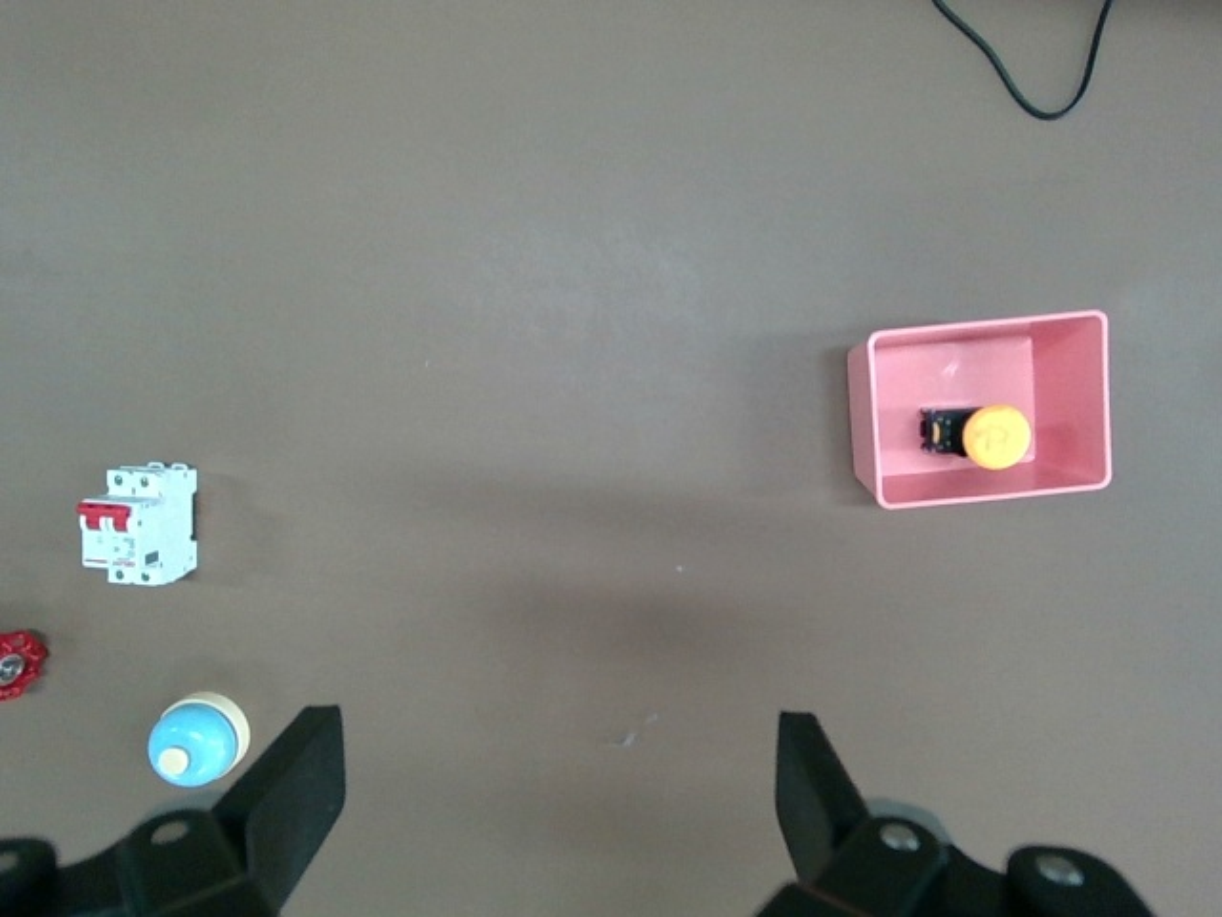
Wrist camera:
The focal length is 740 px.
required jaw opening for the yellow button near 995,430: 39 millimeters.
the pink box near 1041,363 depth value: 501 millimeters.
